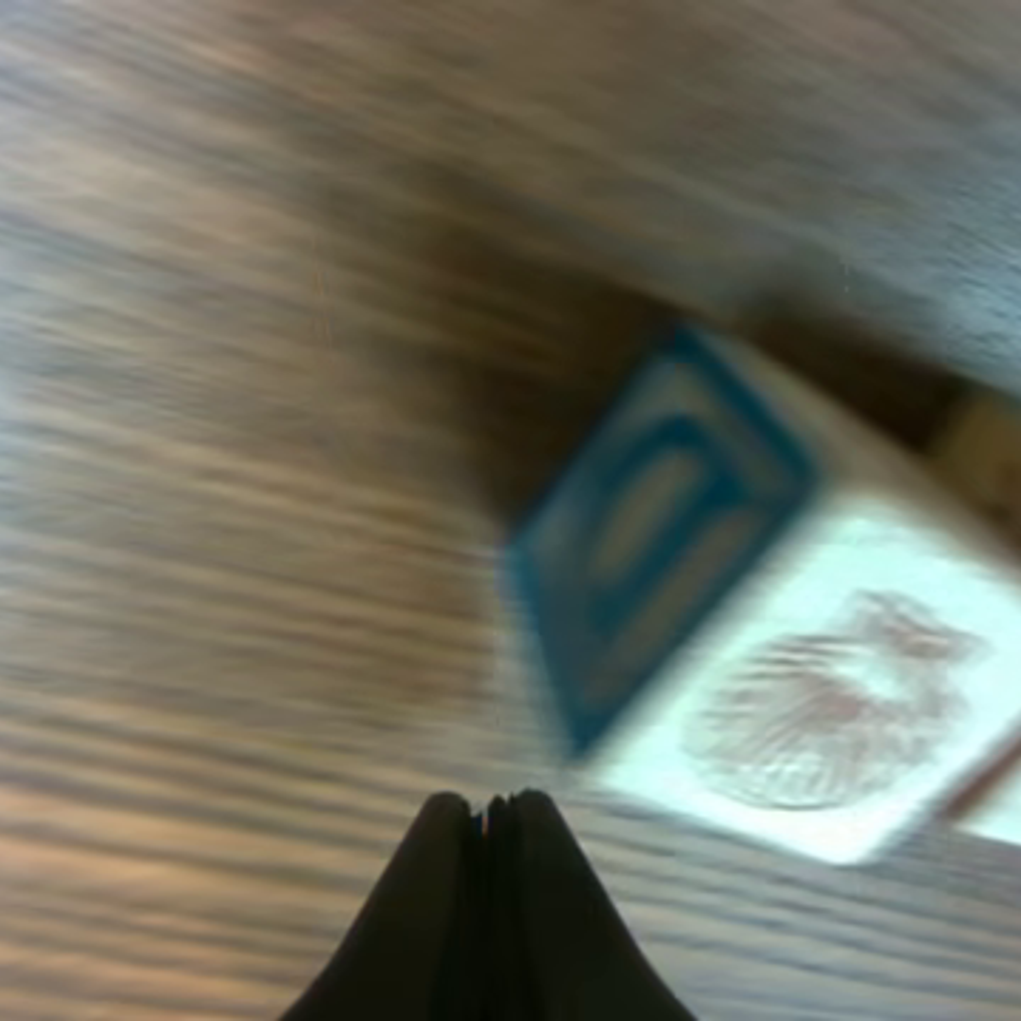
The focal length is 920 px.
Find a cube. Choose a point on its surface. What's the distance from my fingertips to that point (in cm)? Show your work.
Where the fingertips would meet: pixel (487, 839), depth ≈ 9.5 cm
Cube: pixel (806, 642), depth ≈ 6.3 cm
Forward = object depth - fingertip depth = 6.3 - 9.5 = -3.2 cm
Right of the fingertips ≈ 2.2 cm
Down from the fingertips ≈ -2.5 cm
Distance = sqrt(forward^2 + right^2 + down^2) = sqrt((-3.2)^2 + 2.2^2 + (-2.5)^2) = 4.6 cm
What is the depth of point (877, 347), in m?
0.085
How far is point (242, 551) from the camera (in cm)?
8.6
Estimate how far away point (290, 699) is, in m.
0.097
